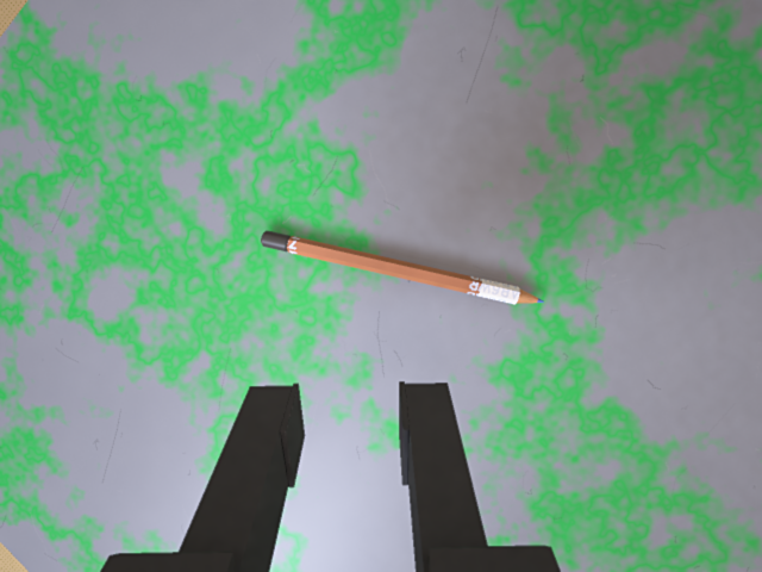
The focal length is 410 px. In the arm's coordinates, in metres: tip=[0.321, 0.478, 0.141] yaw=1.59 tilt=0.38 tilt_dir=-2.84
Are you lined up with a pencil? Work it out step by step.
Pencil: at (397, 268)
Spot straight below the gripper: (374, 359)
Error right in the picture ≈ 0.013 m
Error up in the picture ≈ 0.044 m
Picture right, in the arm's axes = (cos(yaw), sin(yaw)) = (cos(1.59), sin(1.59)) = (-0.019, 1.000)
Picture up, in the arm's axes = (-sin(yaw), cos(yaw)) = (-1.000, -0.019)
Move = error right * picture right + error up * picture up = 0.013 * (-0.019, 1.000) + 0.044 * (-1.000, -0.019) = (-0.044, 0.012) m
Goal = tip + move = (0.321, 0.478) + (-0.044, 0.012) = (0.277, 0.490) m
Distance to move = sqrt((-0.044)^2 + 0.012^2) = 0.046 m
Lined up (within 0.02 m)? 0.046 >= 0.02, so no
